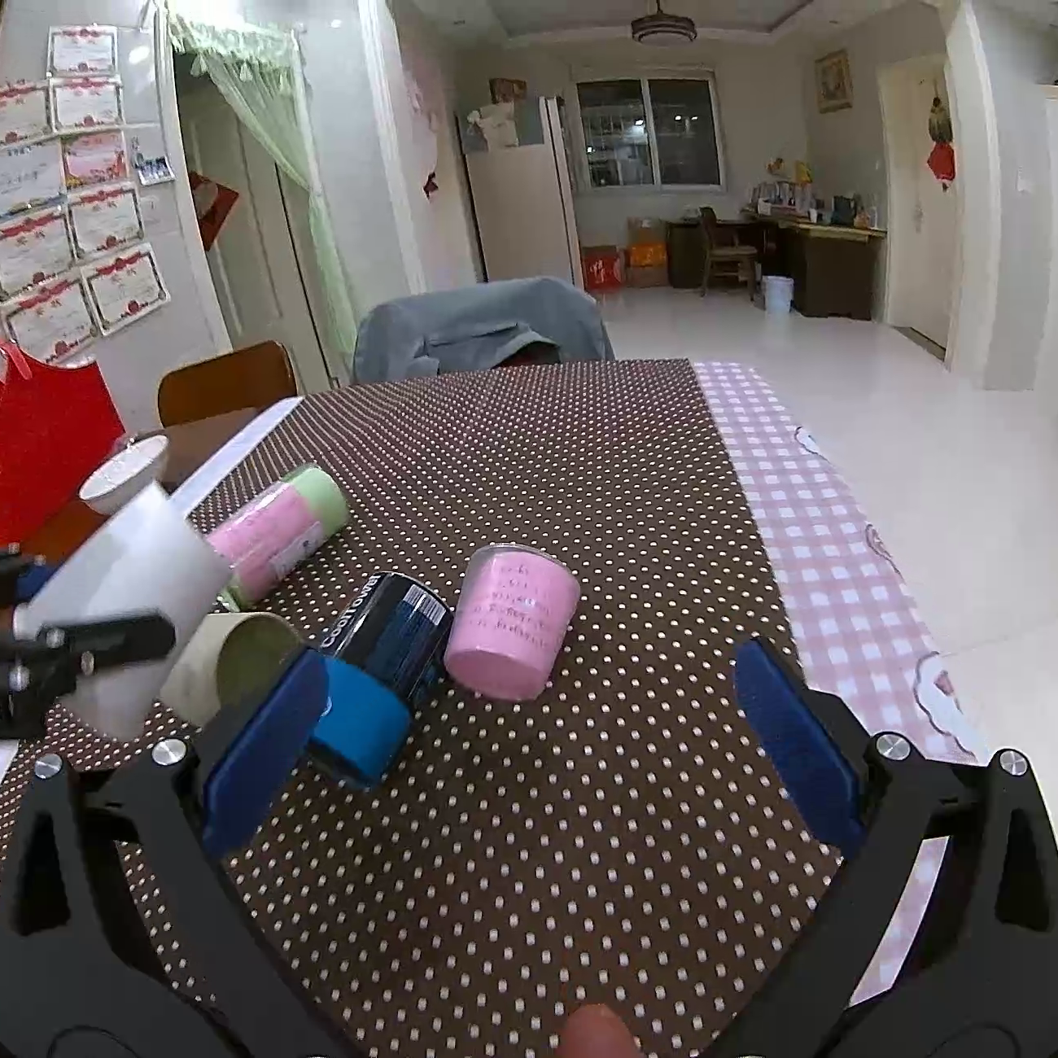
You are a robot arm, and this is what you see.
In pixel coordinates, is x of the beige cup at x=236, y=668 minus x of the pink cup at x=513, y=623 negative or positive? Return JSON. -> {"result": "negative"}
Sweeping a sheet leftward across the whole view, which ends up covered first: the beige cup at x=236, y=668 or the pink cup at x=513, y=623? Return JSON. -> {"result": "the pink cup"}
